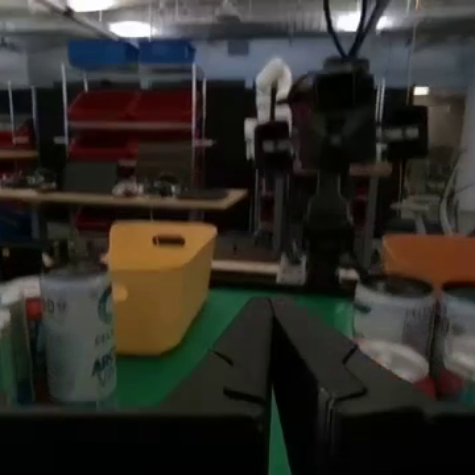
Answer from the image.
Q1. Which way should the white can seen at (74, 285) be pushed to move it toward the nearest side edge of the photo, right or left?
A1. left

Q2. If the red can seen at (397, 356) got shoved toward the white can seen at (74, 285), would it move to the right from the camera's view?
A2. no

